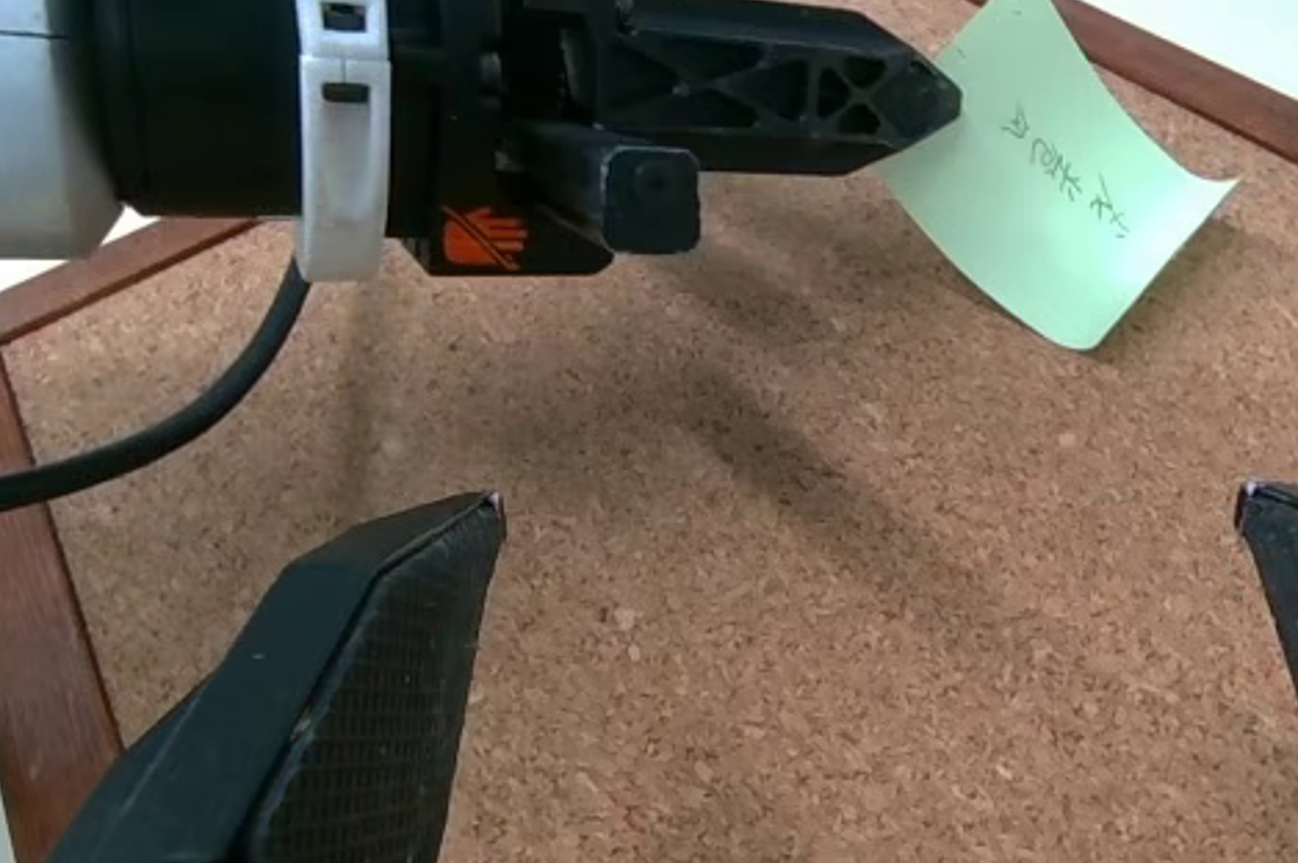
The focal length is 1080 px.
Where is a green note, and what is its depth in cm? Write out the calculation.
Pixel: (1066, 170)
Edges: (941, 67), (1154, 280)
Span in pixels = √((1154 − 941)² + (280 − 67)²) = 301 px
Actual span ≈ 6.0 cm
Depth = focal length × actual span / span in pixels = 1080 × 6.0 / 301 = 21.5 cm
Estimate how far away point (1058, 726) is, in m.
0.16
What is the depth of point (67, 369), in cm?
24.5
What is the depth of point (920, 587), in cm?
18.1
